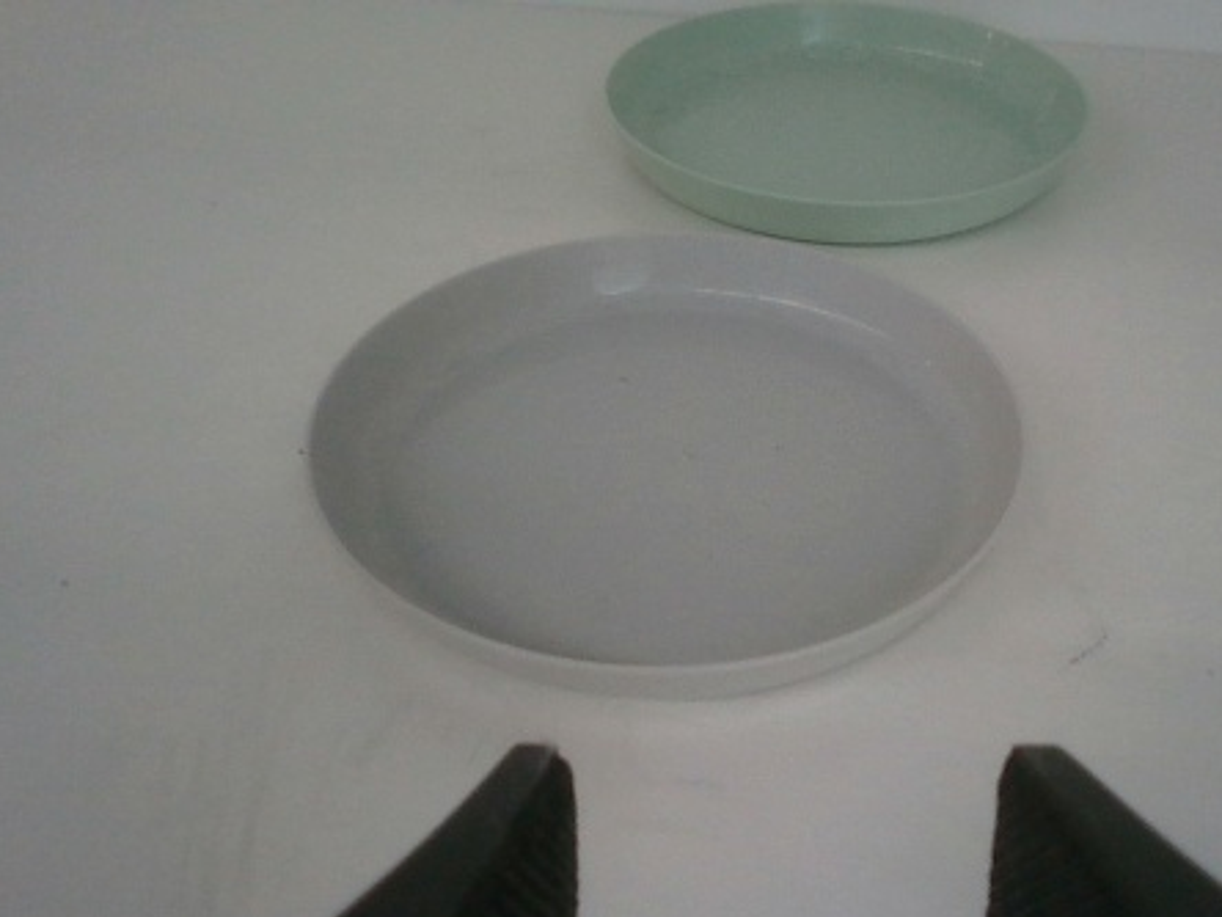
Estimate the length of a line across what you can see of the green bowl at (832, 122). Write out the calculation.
Actual size ≈ 17.9 cm
Edge pixels: (617, 123), (1083, 123)
Size in pixels = 1083 - 617 = 466 px
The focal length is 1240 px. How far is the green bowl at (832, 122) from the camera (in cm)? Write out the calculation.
Depth = focal length * actual size / size in pixels = 1240 * 17.9 / 466 = 47.6 cm
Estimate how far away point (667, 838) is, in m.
0.255
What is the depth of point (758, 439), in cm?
35.0
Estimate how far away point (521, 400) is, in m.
0.363
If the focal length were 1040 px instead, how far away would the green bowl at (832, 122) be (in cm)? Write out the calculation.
Depth = focal length * actual size / size in pixels = 1040 * 17.9 / 466 = 39.9 cm
